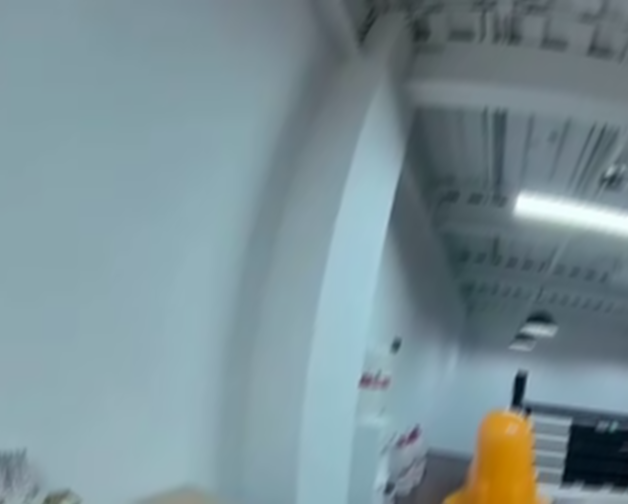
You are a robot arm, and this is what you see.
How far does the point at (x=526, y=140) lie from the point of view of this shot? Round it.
2.2 m
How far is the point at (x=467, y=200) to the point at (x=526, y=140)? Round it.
1.1 m
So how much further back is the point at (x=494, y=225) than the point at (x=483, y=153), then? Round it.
0.5 m
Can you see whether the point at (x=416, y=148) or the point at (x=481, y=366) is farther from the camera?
the point at (x=481, y=366)
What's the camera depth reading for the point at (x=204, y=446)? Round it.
1.1 m
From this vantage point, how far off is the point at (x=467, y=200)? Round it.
3.2 m
